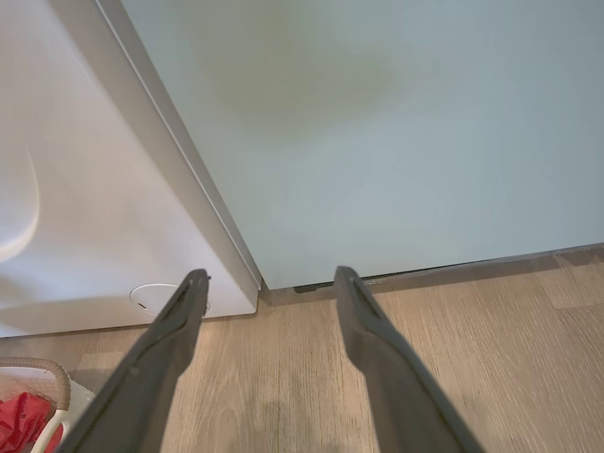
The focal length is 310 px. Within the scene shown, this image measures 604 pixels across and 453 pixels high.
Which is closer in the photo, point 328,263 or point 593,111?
point 593,111

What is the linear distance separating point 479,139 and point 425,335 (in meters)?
0.281

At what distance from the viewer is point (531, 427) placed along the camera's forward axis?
1.156ft

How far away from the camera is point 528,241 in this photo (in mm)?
378

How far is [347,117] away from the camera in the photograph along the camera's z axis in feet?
0.767

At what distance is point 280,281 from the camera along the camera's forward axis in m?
0.403

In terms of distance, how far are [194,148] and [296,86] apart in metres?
0.099

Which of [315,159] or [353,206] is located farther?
[353,206]

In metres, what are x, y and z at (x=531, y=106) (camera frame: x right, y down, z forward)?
(0.167, -0.088, 0.240)

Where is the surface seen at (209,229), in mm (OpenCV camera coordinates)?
(-100, 4, 326)

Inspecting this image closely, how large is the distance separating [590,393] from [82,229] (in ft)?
1.913

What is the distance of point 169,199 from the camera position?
0.273 m

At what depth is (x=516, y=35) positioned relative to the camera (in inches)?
7.92

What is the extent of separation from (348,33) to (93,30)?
0.159 metres

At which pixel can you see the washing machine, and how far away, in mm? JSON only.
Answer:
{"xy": [72, 189], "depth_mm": 256}

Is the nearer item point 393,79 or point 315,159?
point 393,79

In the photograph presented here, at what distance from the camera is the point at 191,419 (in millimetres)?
407

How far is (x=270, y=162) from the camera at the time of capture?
257mm
